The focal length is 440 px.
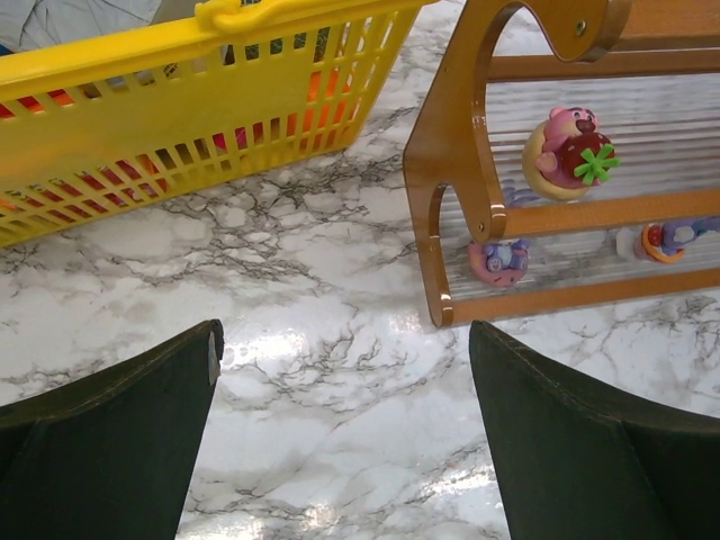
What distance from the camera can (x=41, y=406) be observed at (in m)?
0.08

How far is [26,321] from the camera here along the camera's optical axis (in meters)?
0.40

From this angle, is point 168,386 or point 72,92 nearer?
point 168,386

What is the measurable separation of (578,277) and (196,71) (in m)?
0.41

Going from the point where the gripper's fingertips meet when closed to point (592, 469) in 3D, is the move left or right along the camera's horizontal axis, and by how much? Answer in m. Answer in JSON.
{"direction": "right", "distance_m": 0.043}

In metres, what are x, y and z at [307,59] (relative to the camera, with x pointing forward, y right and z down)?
(0.294, -0.037, -0.145)

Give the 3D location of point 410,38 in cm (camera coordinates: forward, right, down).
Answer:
(52.8, 5.7, -28.6)

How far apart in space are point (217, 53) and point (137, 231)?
0.24m

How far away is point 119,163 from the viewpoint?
338 millimetres

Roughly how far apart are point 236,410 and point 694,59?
1.589 feet

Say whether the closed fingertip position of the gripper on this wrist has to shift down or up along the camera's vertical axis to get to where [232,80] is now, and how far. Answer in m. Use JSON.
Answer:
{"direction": "up", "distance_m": 0.147}

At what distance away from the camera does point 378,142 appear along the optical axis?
48.7cm

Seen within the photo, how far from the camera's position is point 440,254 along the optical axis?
0.42 metres

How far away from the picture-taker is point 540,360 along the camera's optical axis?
0.343 feet

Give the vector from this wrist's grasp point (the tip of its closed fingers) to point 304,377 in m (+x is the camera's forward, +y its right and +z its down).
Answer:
(0.267, -0.049, 0.077)

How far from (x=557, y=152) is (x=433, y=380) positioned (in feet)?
0.79

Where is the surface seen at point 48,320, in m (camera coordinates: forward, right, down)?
(0.400, -0.288, 0.041)

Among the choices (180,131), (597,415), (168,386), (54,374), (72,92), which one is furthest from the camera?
(54,374)

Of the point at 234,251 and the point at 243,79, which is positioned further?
the point at 234,251

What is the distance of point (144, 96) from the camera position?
0.884 ft

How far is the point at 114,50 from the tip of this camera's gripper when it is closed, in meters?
0.19

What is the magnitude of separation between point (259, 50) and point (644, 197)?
0.29 m

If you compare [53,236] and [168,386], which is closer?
[168,386]

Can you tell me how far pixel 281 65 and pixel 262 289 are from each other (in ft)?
0.70

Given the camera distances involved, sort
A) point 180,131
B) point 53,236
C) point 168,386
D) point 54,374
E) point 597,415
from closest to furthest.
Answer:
point 597,415 → point 168,386 → point 180,131 → point 54,374 → point 53,236

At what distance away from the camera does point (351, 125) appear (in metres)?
0.43

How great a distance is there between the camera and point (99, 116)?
27.2 centimetres
